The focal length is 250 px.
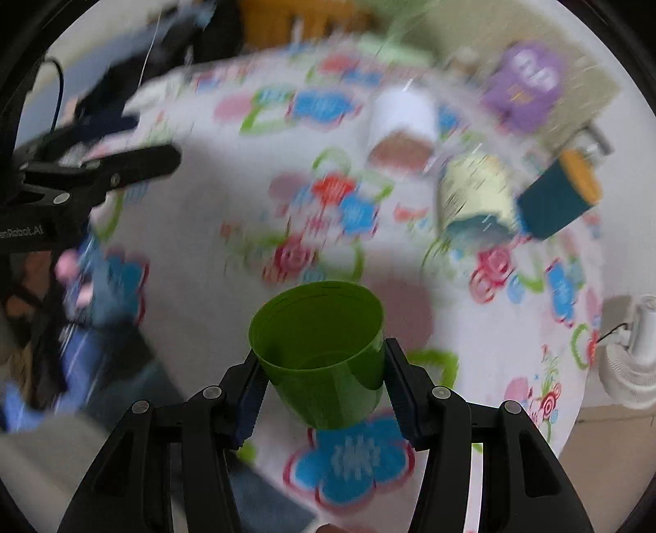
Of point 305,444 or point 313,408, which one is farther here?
point 305,444

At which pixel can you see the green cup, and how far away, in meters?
(320,352), 0.126 meters

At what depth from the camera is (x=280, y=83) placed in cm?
26.5

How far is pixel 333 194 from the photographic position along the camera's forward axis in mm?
203

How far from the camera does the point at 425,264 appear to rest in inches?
7.47

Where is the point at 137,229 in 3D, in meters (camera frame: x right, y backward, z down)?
(-0.167, -0.175, -0.045)

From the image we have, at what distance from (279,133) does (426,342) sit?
0.24 meters

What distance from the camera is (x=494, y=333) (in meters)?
0.18

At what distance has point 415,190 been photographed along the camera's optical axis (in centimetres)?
21.5

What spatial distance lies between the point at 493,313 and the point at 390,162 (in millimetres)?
162

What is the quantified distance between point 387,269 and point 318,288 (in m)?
0.09

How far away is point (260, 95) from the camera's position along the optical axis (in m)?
0.25

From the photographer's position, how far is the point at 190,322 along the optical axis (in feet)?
0.51

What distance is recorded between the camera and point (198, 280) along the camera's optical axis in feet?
0.55

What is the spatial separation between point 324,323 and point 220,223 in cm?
12.4

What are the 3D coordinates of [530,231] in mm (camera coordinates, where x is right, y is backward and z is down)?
(235, -217, -56)

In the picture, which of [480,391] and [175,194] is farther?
[175,194]

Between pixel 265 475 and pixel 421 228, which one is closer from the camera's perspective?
pixel 265 475
